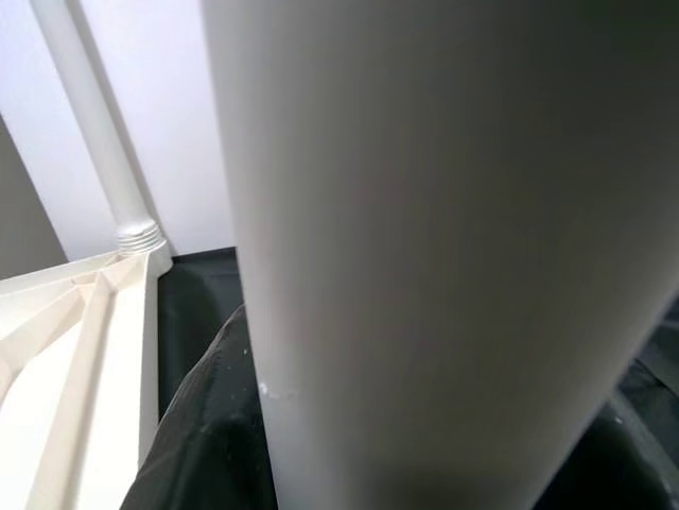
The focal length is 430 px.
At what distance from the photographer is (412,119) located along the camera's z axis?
0.04m

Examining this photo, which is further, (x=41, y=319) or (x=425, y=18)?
(x=41, y=319)

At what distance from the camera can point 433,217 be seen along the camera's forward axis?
0.05 m

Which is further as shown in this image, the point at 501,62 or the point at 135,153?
the point at 135,153

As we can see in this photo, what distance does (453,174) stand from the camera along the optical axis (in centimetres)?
4.6

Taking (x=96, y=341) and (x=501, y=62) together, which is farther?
(x=96, y=341)

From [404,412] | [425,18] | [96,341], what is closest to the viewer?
[425,18]

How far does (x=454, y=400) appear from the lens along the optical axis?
0.193 ft

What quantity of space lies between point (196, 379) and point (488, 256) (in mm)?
46

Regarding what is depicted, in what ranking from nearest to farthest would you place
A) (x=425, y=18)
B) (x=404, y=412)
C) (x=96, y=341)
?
1. (x=425, y=18)
2. (x=404, y=412)
3. (x=96, y=341)

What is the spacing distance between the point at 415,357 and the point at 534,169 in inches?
1.07

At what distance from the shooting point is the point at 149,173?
0.51 m

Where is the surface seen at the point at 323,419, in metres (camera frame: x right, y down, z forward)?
(-0.002, 0.024, 0.062)

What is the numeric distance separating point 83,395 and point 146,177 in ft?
0.83

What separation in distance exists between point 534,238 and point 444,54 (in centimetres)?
2.2

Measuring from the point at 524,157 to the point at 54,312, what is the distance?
57.2cm

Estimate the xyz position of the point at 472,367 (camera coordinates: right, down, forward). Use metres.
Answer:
(0.018, 0.015, 0.056)

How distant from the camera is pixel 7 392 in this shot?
0.43 m

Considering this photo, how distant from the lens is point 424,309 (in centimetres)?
5.3

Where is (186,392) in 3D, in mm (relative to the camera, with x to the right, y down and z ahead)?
(-23, 21, 63)

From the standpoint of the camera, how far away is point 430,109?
0.142ft

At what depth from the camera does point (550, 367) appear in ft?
0.19

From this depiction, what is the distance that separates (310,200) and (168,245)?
1.761 ft
